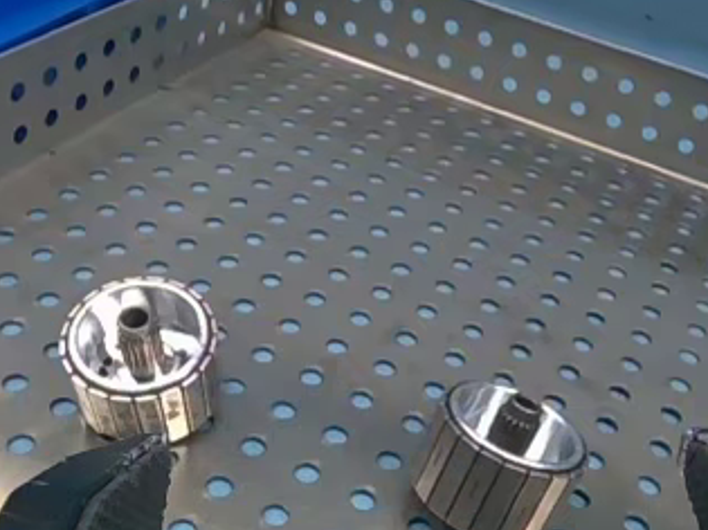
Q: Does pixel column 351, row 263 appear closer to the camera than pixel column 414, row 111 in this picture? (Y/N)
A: Y.
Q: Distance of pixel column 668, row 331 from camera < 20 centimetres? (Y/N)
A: N.
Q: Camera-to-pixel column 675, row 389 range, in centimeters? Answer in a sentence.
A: The camera sees pixel column 675, row 389 at a depth of 28.3 centimetres.
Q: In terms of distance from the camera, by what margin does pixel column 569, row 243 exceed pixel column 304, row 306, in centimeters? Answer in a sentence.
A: The depth offset of pixel column 569, row 243 relative to pixel column 304, row 306 is 5.8 centimetres.
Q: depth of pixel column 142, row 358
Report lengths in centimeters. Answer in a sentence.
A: Relative to the camera, pixel column 142, row 358 sits at a depth of 22.2 centimetres.
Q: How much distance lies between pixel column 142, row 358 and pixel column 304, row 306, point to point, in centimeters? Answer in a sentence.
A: As the crow flies, pixel column 142, row 358 to pixel column 304, row 306 is 7.1 centimetres.
